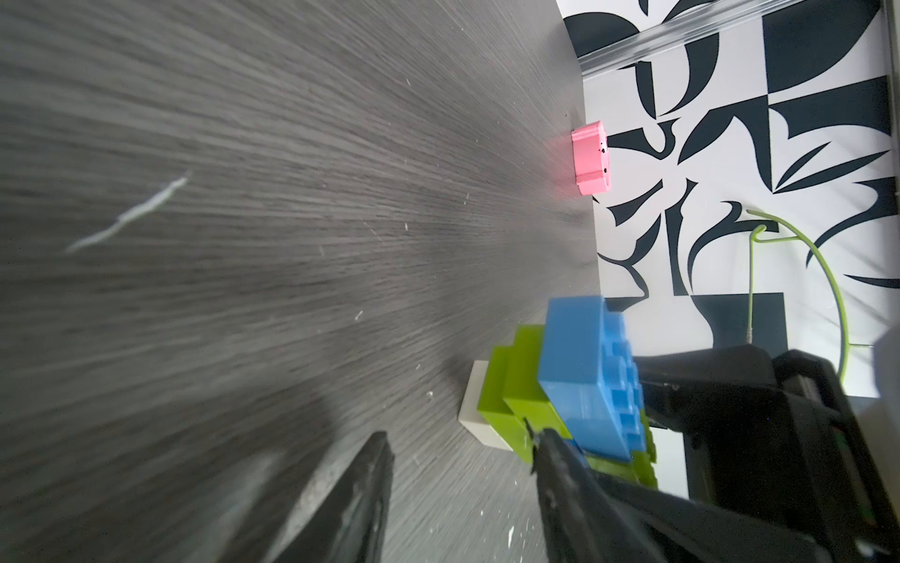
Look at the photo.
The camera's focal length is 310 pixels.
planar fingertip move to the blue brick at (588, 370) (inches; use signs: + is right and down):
[1.5, -0.8]
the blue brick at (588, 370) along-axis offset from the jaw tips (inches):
0.3
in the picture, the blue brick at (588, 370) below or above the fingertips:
above
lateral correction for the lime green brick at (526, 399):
right
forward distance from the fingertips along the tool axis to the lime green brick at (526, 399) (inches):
0.7
